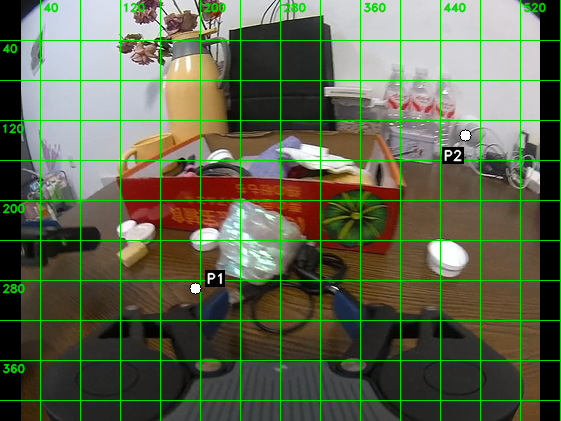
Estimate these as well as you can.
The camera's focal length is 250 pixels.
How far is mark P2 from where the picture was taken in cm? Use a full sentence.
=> The picture puts mark P2 at a depth of 46.0 cm.
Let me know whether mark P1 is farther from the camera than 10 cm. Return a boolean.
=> True
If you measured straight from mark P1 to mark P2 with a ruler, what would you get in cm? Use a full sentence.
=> Between mark P1 and mark P2, the distance is 63.8 cm.
